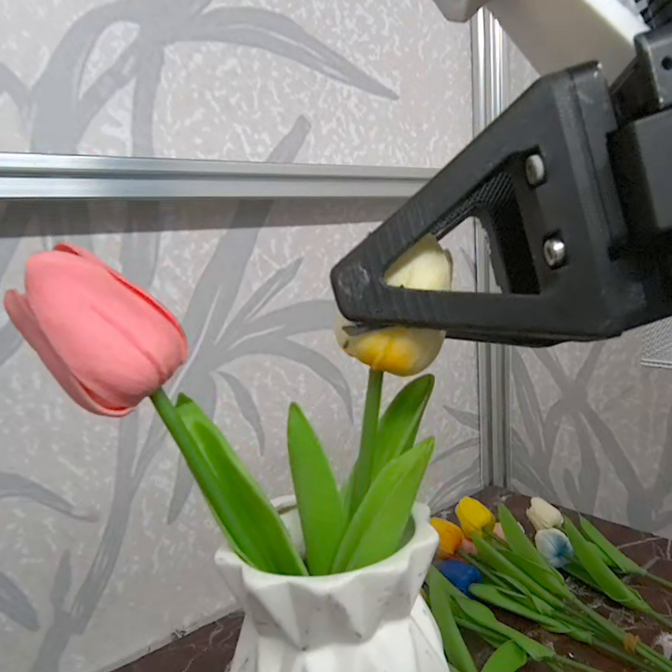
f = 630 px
Counting pixel columns from the left edge, does the pink tulip at (103,335) come after the middle column?
=> No.
If the pink tulip at (103,335) and the yellow tulip at (394,349) swapped places, which one would move rightward in the picture, the pink tulip at (103,335) or the yellow tulip at (394,349)?
=> The pink tulip.
